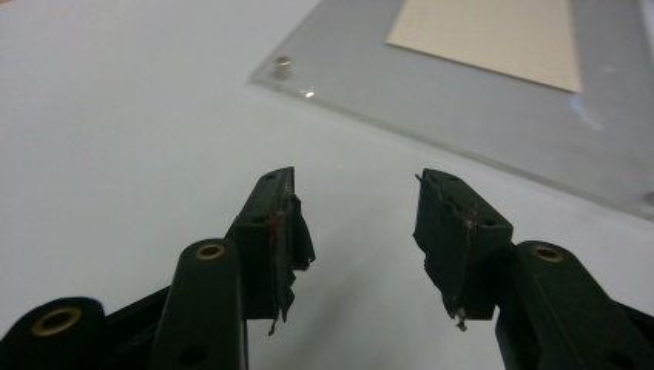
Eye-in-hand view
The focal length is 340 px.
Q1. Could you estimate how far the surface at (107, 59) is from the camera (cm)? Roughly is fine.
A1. 22 cm.

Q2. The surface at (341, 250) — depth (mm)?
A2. 151 mm.

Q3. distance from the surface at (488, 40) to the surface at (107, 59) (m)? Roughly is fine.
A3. 0.27 m.

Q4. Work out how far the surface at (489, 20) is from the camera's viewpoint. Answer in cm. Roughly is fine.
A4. 27 cm.

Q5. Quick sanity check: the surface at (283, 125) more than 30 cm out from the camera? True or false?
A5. False.

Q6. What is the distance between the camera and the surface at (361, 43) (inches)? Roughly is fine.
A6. 10 in.

